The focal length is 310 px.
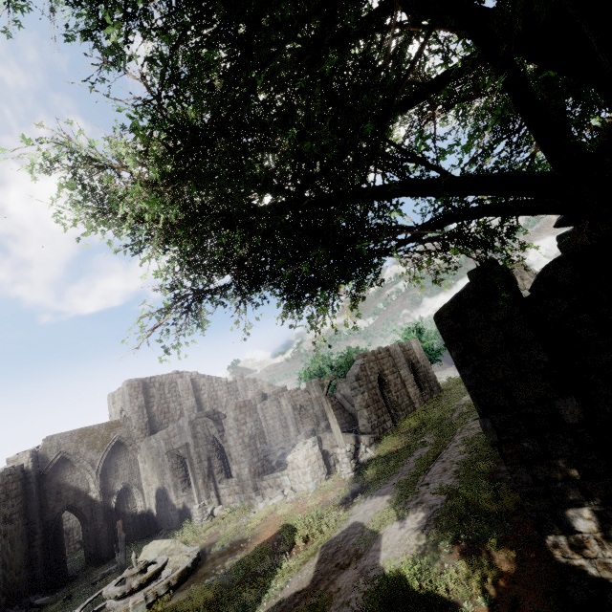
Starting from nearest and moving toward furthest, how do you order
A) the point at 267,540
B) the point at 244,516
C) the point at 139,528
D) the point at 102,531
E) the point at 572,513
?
the point at 572,513 < the point at 267,540 < the point at 244,516 < the point at 102,531 < the point at 139,528

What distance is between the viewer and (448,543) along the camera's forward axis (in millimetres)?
6707

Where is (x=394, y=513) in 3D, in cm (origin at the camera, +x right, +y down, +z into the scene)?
(263, 619, 910)

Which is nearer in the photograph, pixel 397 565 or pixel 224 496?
pixel 397 565

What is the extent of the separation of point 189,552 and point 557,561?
12.2 metres

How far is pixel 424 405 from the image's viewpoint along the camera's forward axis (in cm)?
2622

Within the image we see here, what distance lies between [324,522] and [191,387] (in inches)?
1061

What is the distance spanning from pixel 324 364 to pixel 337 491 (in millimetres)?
38256

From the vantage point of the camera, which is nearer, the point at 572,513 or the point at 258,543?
the point at 572,513

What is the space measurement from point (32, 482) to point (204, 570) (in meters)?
19.1

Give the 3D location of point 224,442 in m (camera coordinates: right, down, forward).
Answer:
(-5.36, 8.93, 20.06)

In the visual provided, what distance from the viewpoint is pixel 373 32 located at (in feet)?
6.91

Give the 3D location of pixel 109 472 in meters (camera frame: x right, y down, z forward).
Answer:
(-16.40, 13.92, 25.53)

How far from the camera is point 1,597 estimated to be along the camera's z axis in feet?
53.6

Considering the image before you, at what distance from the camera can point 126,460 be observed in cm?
2688

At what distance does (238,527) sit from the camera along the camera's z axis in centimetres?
1392

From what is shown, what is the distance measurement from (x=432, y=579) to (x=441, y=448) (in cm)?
801

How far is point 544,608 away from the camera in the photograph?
4562 millimetres

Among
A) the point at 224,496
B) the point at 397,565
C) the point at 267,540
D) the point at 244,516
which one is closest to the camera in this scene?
the point at 397,565

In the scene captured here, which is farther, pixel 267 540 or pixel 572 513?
pixel 267 540

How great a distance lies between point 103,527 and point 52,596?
19.8ft

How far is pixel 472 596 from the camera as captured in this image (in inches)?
208

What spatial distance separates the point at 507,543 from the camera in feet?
20.4
